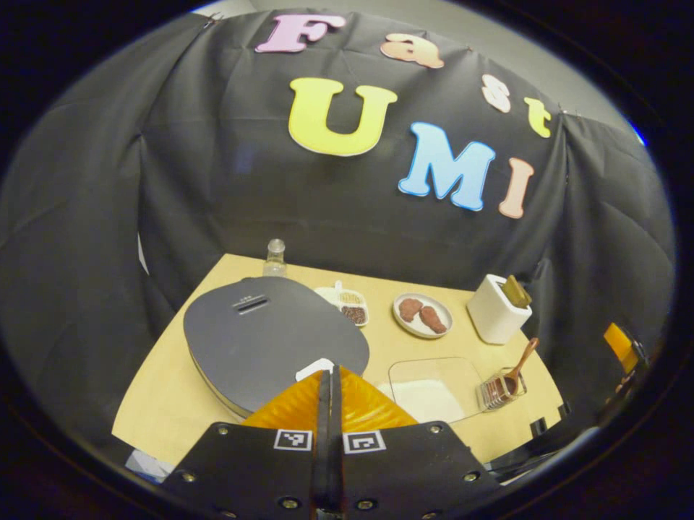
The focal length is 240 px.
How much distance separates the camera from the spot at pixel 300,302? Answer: 37.1cm.
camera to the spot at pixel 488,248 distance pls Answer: 95.9cm, roughly.
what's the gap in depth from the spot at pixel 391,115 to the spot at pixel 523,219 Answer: 26.9cm, approximately.
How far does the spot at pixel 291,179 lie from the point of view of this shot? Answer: The depth is 71.7cm.
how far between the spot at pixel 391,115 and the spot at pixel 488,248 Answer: roughly 78.8cm
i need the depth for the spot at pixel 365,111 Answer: Roughly 62.0cm.
